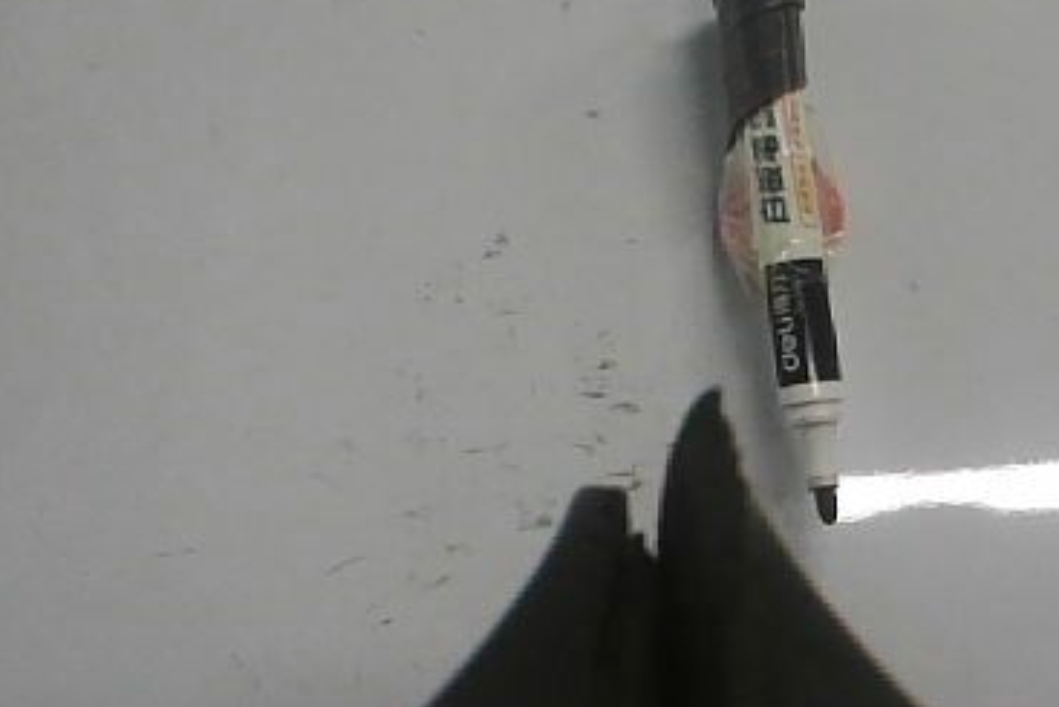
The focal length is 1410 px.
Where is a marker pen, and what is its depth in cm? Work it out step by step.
Pixel: (777, 194)
Edges: (724, 236), (843, 216)
Size in pixels = √((843 - 724)² + (236 - 216)²) = 121 px
Real size ≈ 3.0 cm
Depth = focal length · real size / size in pixels = 1410 · 3.0 / 121 = 35.0 cm
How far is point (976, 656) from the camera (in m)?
0.32
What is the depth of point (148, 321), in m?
0.35
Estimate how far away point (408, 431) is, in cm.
33.7
